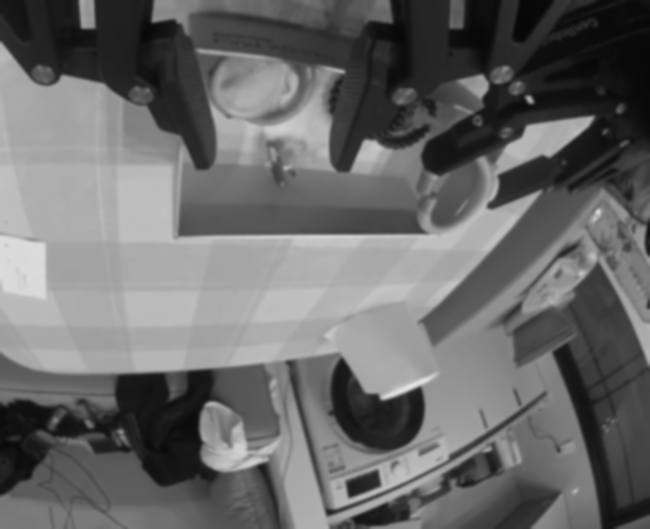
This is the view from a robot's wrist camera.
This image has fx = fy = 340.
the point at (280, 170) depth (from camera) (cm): 19.8
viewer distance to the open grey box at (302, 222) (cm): 19.8
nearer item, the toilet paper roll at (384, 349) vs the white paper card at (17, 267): white paper card
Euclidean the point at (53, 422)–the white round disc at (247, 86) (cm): 110.2
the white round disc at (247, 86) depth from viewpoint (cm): 14.2
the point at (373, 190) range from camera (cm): 24.4
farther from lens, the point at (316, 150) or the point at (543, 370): point at (543, 370)
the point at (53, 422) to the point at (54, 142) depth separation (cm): 55.0
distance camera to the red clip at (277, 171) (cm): 19.9
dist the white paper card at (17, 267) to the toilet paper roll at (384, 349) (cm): 44.1
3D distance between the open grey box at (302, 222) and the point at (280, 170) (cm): 3.5
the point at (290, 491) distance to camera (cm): 99.6
